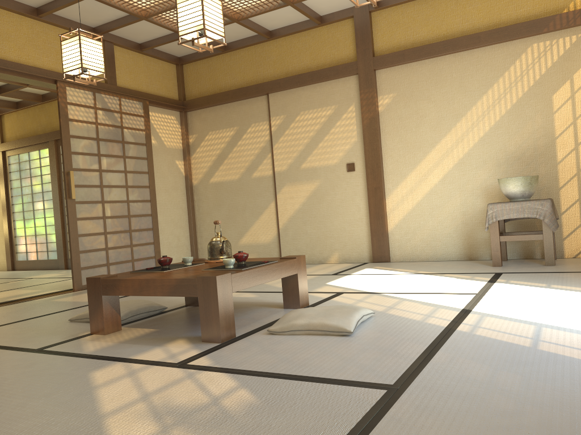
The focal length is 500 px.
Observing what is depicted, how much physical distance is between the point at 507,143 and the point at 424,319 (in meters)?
3.12

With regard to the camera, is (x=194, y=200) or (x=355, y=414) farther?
(x=194, y=200)

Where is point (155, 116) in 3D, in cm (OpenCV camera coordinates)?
(-181, -135, 675)

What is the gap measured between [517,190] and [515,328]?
2.56 meters

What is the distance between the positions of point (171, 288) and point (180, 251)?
4342mm

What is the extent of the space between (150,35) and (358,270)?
387 centimetres

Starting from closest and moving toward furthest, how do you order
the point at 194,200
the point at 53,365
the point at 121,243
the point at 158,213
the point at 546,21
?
the point at 53,365
the point at 546,21
the point at 121,243
the point at 158,213
the point at 194,200

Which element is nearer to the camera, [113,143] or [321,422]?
[321,422]

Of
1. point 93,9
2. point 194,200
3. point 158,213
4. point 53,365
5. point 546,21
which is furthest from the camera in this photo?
point 194,200

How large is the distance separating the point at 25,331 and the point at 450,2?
5063 mm

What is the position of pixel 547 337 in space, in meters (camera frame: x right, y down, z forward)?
(1.14, 0.54, 2.24)

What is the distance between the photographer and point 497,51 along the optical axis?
204 inches

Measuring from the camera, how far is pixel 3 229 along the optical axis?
9489mm

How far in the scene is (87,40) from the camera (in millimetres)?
3830

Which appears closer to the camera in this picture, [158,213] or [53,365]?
[53,365]

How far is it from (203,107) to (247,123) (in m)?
0.75

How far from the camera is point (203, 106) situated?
22.9ft

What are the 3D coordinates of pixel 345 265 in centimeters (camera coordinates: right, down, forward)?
(62, 55, 574)

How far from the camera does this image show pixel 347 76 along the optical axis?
5969 mm

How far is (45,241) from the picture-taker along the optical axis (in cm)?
892

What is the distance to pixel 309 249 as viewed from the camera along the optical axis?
6350 millimetres

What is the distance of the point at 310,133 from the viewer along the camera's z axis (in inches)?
247

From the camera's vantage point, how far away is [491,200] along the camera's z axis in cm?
528
